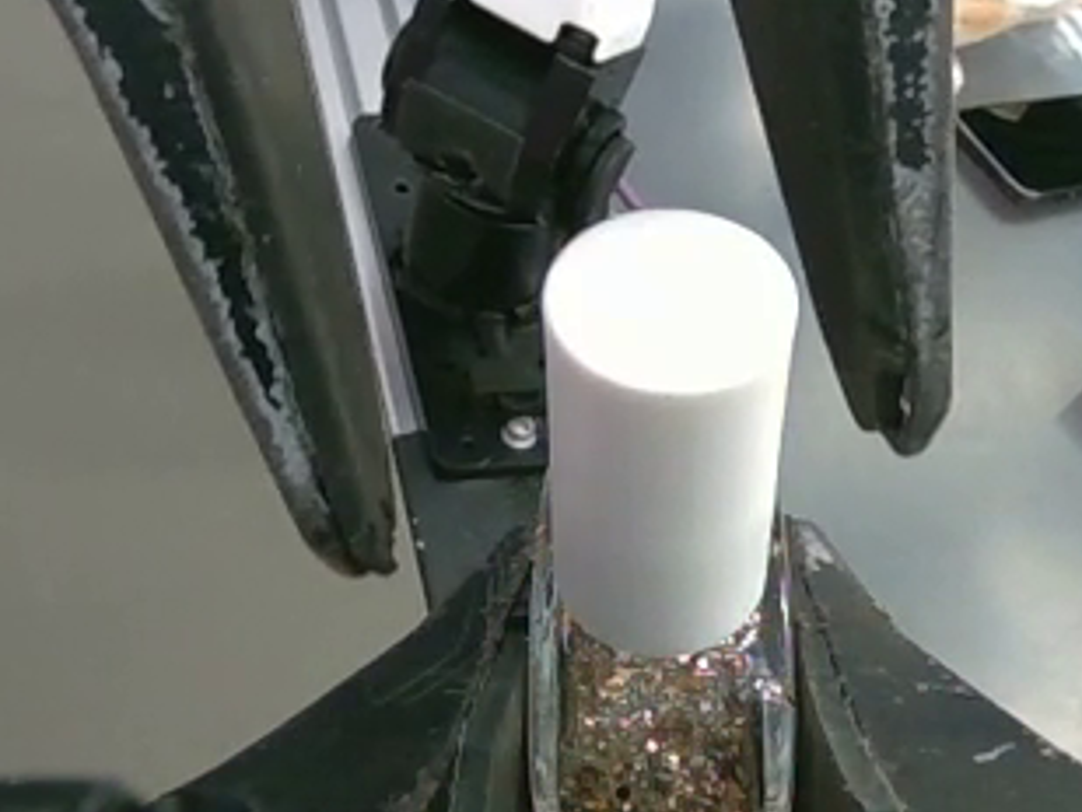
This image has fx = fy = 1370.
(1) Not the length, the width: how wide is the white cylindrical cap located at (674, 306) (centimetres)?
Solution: 1.4 cm
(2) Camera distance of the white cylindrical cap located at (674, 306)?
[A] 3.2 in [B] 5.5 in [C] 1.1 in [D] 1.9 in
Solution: A
